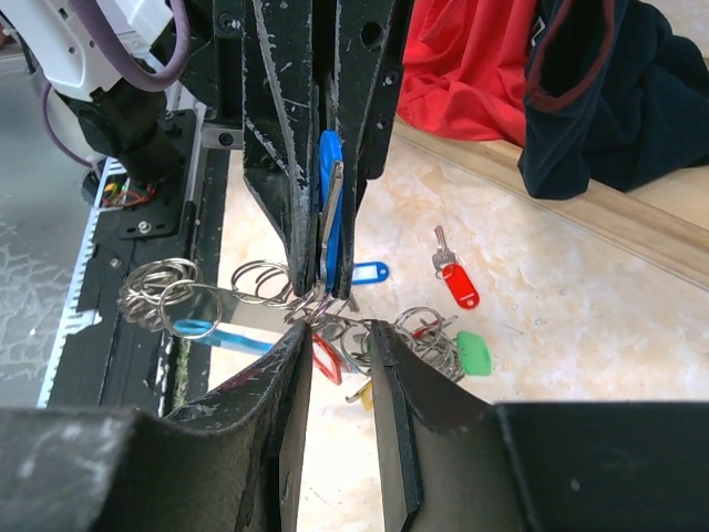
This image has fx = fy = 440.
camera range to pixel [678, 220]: 36.3 cm.
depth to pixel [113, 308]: 45.1 cm.
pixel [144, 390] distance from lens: 40.8 cm.
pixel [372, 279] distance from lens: 43.0 cm.
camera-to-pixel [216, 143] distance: 18.1 cm.
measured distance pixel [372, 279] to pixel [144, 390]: 24.2 cm.
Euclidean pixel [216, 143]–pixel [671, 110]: 44.5 cm.
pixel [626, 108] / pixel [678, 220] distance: 12.5 cm.
